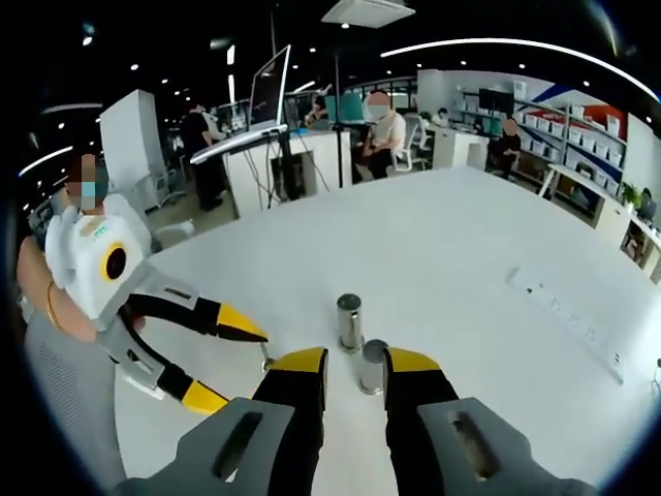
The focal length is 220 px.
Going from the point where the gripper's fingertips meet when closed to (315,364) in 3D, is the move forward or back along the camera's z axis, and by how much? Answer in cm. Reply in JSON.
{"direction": "back", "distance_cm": 3.5}

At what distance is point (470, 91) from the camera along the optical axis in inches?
134.21

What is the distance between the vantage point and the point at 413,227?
0.38 meters

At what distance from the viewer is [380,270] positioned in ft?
0.95

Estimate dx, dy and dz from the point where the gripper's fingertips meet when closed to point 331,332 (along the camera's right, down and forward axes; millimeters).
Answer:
(-17, 20, 90)

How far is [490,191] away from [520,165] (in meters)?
4.49

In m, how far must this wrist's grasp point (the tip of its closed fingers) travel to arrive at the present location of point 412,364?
0.06

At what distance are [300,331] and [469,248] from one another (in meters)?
0.28

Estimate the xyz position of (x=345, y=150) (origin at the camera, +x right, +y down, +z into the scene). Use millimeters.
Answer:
(20, -950, 1888)

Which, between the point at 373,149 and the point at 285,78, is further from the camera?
the point at 373,149

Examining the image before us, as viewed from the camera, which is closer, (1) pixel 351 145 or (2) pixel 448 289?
(2) pixel 448 289

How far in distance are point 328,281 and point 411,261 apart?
0.391ft

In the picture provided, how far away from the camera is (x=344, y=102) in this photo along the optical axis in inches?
54.86

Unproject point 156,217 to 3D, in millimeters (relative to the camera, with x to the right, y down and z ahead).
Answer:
(-2958, -551, 2494)

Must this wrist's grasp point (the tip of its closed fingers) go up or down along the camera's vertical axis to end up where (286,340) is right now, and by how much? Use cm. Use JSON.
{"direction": "down", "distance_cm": 2.9}

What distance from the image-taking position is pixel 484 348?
6.93 inches

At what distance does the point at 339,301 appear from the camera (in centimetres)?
16.7

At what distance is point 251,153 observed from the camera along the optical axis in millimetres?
1574

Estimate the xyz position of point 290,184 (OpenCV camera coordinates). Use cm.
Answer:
(-19.5, -25.2, 77.2)

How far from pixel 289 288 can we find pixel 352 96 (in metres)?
1.64

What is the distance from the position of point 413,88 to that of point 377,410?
6075 millimetres

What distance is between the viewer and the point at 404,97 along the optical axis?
4.35m

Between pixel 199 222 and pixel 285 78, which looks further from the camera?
pixel 199 222

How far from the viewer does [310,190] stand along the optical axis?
2089mm

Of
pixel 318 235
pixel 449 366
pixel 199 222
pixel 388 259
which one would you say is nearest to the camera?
pixel 449 366

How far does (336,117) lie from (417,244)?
1.53m

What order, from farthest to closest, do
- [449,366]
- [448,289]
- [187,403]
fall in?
[448,289], [449,366], [187,403]
